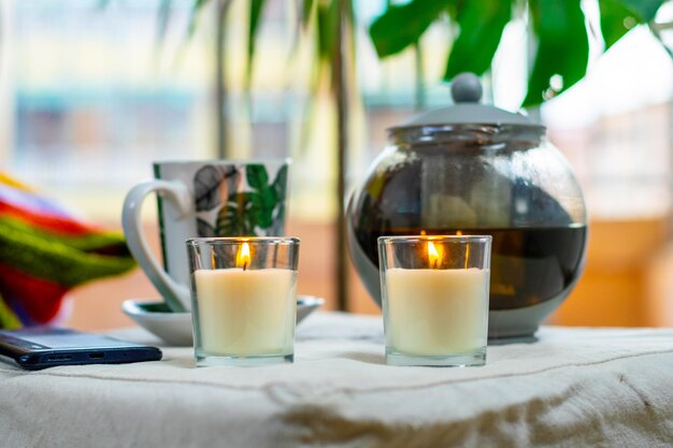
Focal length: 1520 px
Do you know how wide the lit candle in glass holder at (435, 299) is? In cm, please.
5.8 centimeters, roughly.

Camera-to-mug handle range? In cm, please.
Approximately 97.6 centimeters.

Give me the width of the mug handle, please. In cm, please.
About 4.5 centimeters across.

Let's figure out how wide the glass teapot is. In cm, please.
14.7 centimeters

